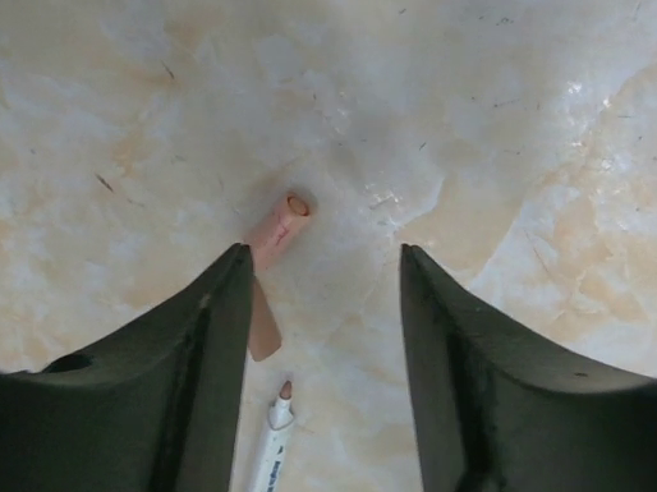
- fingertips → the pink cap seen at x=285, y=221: 0.04 meters
